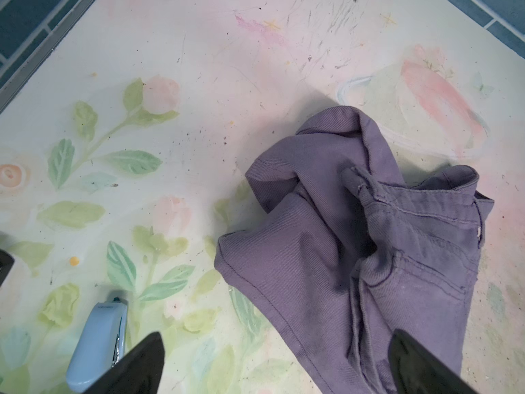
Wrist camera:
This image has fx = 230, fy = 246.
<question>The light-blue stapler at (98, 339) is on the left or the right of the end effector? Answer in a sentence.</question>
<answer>Aligning the TCP with the light-blue stapler at (98, 339) requires a shift to the left.</answer>
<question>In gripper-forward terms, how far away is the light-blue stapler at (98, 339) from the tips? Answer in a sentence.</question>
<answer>Looking down the gripper's axis, the fingertips are behind the light-blue stapler at (98, 339) by 2.4 in.</answer>
